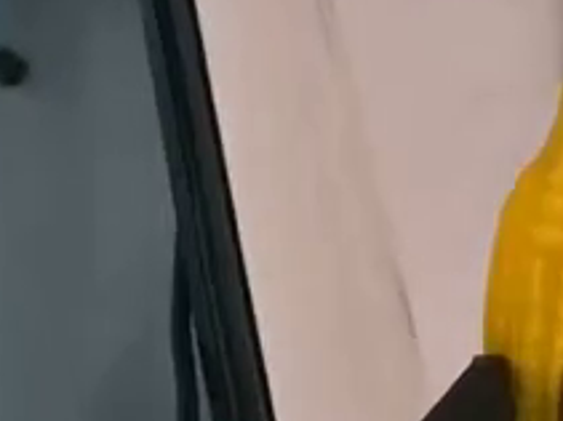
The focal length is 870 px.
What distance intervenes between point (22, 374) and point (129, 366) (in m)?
0.222

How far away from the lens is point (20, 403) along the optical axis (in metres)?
1.509

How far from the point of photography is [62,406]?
1457 mm

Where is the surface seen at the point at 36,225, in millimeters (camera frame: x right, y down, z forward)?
(-397, 27, 1565)

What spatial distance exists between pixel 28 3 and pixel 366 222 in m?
1.542

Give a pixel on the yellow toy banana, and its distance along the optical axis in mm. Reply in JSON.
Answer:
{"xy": [561, 243], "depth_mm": 101}

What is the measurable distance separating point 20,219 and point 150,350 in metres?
0.374

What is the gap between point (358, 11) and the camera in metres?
0.275

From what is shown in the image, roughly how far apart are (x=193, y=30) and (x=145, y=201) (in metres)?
1.150

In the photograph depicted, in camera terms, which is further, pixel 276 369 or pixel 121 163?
pixel 121 163

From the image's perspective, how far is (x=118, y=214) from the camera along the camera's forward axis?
147.1 cm

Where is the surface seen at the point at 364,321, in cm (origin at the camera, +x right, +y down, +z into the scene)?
(2.5, 3.2, 25.2)

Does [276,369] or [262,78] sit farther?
[262,78]

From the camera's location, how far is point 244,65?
0.968 ft

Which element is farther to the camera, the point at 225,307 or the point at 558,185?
the point at 225,307

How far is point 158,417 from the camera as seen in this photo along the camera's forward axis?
1.348 m

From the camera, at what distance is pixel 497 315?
105mm

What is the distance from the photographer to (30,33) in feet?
5.457
